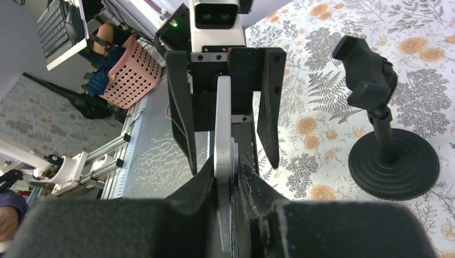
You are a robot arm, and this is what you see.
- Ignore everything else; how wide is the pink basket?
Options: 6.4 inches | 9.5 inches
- 6.4 inches
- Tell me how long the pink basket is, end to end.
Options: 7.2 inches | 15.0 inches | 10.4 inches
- 10.4 inches
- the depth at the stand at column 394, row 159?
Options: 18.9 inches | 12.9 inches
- 12.9 inches
